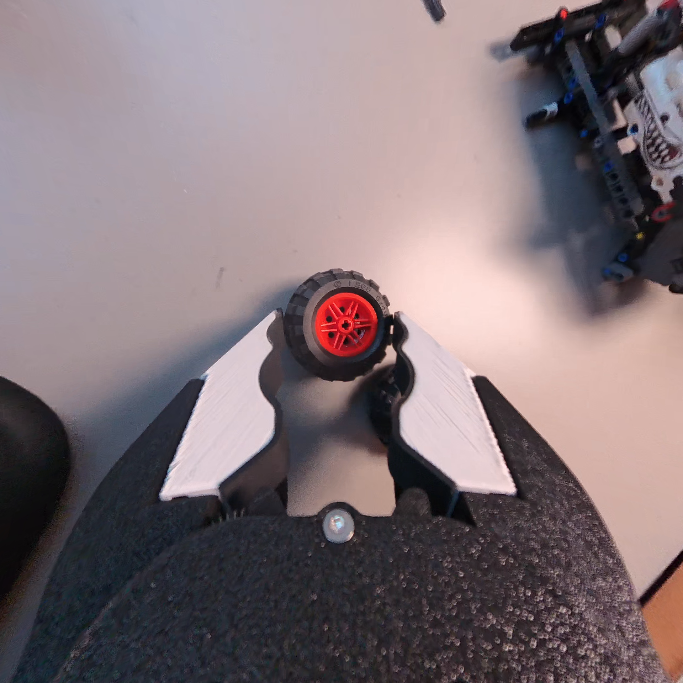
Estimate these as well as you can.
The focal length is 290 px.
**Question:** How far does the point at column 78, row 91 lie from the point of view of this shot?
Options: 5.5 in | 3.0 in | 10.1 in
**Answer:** 5.5 in

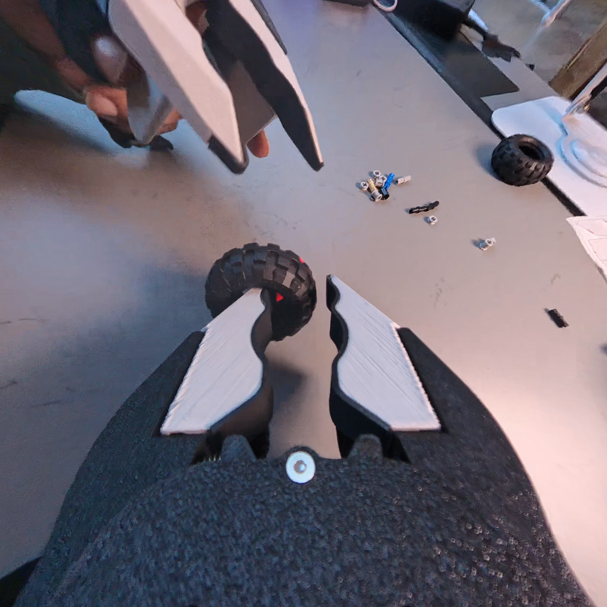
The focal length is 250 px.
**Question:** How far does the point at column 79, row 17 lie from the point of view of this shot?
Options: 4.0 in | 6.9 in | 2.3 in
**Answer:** 4.0 in

